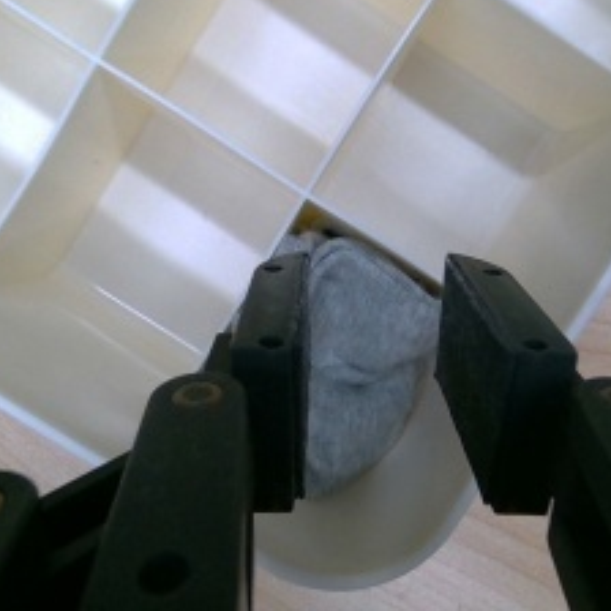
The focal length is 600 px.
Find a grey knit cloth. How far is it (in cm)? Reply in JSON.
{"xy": [372, 315], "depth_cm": 15.1}
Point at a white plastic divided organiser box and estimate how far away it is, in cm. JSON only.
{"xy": [15, 233], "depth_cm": 14.6}
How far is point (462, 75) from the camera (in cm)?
18.4
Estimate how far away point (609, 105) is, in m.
0.152
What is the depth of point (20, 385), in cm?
11.9
